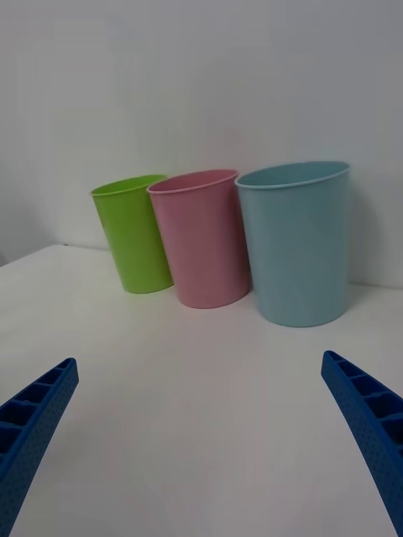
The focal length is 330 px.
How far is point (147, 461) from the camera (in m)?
0.347
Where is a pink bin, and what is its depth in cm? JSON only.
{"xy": [206, 239], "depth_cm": 54.7}
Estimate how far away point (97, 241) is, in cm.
103.6
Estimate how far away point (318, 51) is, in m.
0.467
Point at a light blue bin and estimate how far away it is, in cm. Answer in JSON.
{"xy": [298, 243], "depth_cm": 44.5}
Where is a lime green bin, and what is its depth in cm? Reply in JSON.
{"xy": [134, 235], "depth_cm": 65.1}
